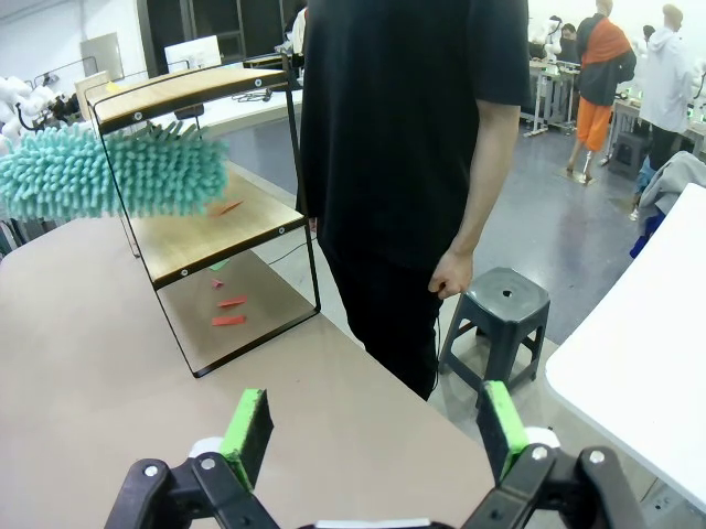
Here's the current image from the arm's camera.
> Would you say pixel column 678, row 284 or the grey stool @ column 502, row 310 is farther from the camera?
Of the pair pixel column 678, row 284 and the grey stool @ column 502, row 310, the one farther out is the grey stool @ column 502, row 310.
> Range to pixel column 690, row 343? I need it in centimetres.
Seen from the camera, pixel column 690, row 343 lies at a depth of 46.3 cm.
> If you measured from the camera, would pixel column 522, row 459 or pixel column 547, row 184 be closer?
Between pixel column 522, row 459 and pixel column 547, row 184, the one that comes first in depth is pixel column 522, row 459.
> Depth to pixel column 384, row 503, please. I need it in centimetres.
The distance from the camera to pixel column 384, row 503 is 35.0 cm.
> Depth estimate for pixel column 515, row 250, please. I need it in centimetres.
The z-distance from the camera to pixel column 515, row 250 is 213.5 cm.
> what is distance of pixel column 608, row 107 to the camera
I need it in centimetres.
Measured from the camera, pixel column 608, row 107 is 244.5 cm away.
